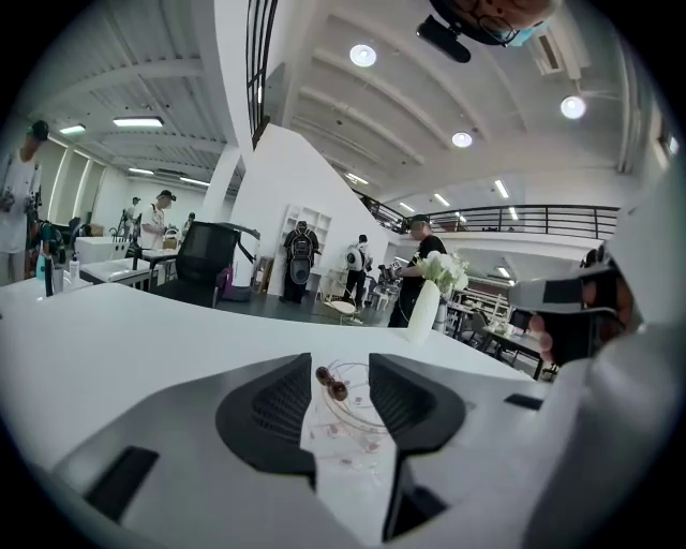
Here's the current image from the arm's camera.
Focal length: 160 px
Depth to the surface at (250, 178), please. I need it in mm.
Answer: About 2991 mm.
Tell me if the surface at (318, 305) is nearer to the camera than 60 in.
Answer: No.
